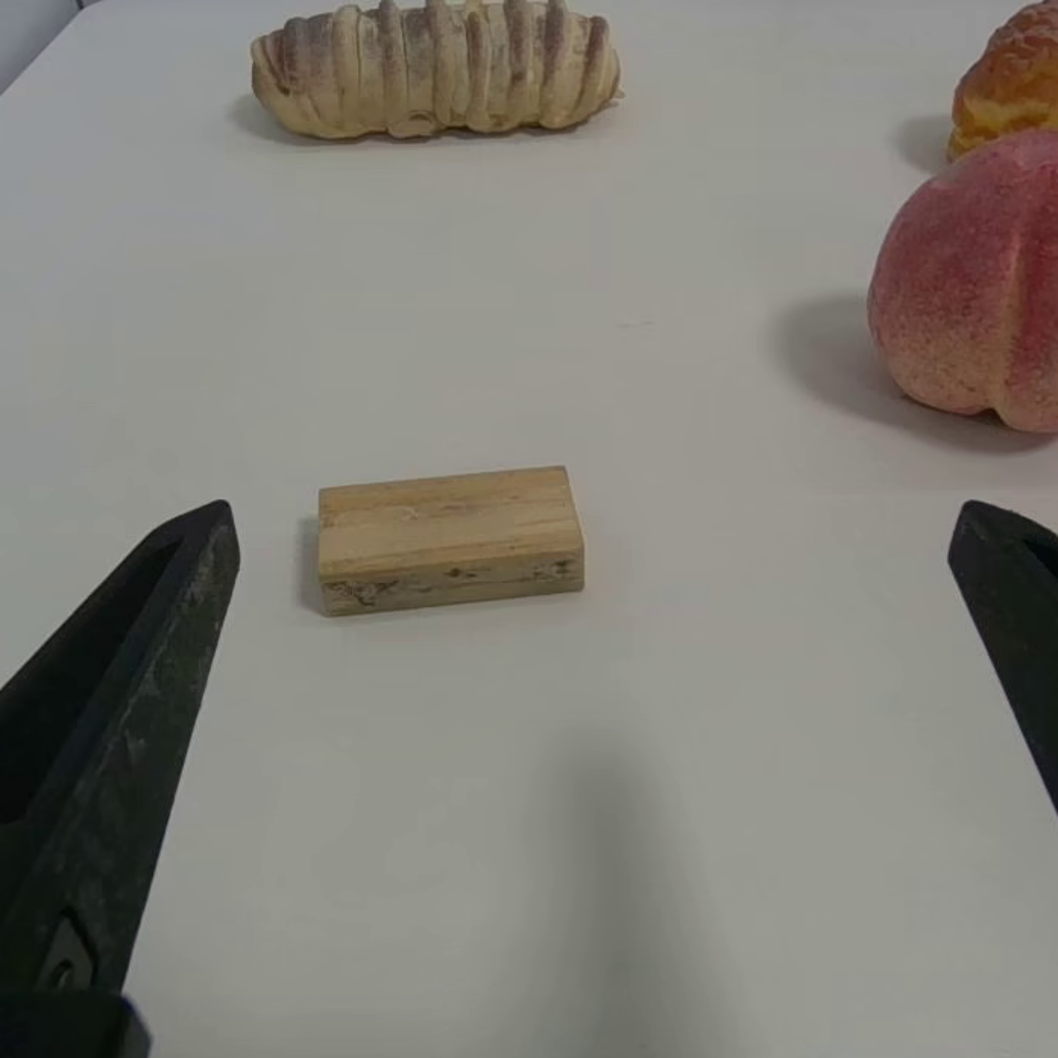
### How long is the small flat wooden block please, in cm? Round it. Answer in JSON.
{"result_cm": 6}

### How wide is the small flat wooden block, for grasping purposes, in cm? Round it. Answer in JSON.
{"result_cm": 3}

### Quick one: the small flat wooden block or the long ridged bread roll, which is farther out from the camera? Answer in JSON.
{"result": "long ridged bread roll"}

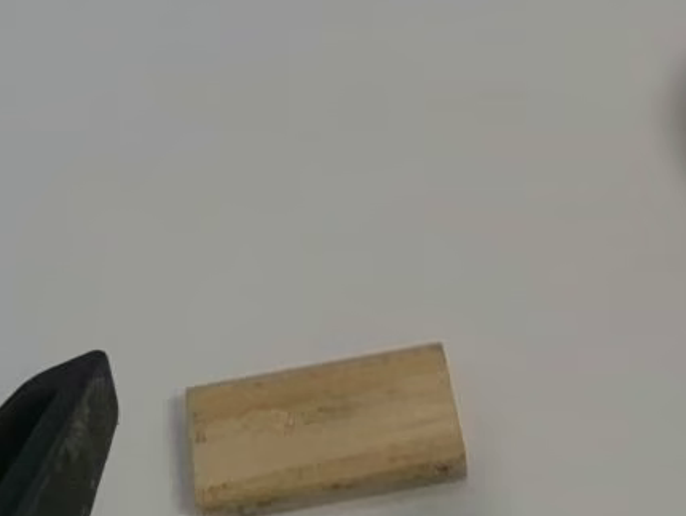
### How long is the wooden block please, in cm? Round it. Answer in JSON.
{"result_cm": 6}

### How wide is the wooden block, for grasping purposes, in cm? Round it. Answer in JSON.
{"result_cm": 3}

